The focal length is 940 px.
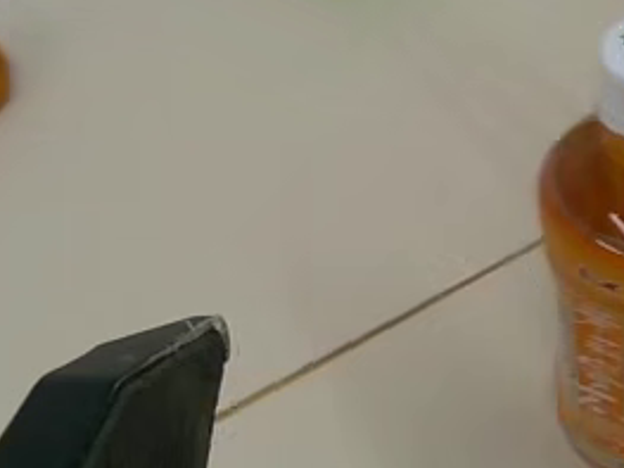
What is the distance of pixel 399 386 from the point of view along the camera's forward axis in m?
0.344

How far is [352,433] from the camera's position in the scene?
336 mm

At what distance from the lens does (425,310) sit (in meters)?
0.362

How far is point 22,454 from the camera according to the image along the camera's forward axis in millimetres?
71

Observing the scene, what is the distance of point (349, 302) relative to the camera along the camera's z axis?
37.2 cm

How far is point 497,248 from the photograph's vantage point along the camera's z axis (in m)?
0.371

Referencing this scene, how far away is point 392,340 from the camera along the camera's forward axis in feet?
1.170

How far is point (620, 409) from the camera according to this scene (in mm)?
255
